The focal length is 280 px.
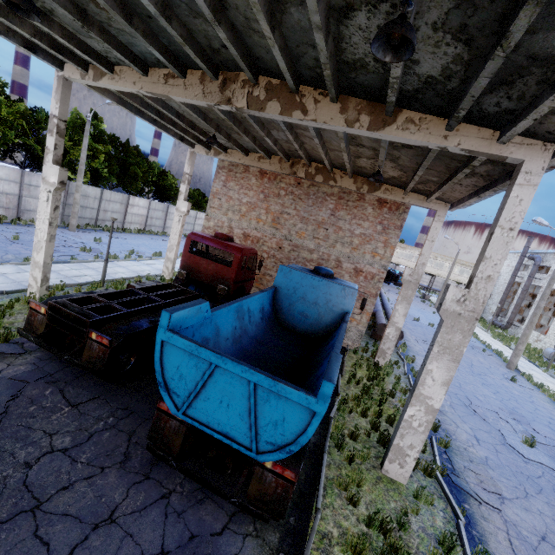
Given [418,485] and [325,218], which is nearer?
[418,485]

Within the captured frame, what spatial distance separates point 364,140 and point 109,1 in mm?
6874

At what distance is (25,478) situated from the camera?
4.54 metres

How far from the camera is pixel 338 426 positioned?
778 centimetres

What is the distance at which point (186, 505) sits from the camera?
191 inches

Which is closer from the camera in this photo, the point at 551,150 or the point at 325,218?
the point at 551,150

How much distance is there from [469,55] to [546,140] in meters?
2.74

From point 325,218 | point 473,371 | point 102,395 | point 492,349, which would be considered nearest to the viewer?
point 102,395

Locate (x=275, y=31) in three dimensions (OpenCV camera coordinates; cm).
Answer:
(-4, -432, 488)

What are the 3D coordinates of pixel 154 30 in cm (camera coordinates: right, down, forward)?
(-273, -549, 617)

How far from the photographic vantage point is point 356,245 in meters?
14.0

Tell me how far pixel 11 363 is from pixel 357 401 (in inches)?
391

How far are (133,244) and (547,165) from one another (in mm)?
25957

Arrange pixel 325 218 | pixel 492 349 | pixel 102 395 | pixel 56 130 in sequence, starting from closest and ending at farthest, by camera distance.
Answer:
pixel 102 395 → pixel 56 130 → pixel 325 218 → pixel 492 349

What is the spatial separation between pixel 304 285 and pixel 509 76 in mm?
6800

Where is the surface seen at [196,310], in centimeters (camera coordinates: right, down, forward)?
(-147, 61, 504)

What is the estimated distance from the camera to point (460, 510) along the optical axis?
6258mm

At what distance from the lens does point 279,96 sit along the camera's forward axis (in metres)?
6.77

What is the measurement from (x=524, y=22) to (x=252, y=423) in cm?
589

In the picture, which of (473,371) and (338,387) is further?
(473,371)

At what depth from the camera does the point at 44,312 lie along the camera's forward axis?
706cm

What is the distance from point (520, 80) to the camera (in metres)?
4.18

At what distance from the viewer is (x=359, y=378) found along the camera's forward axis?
35.3 ft
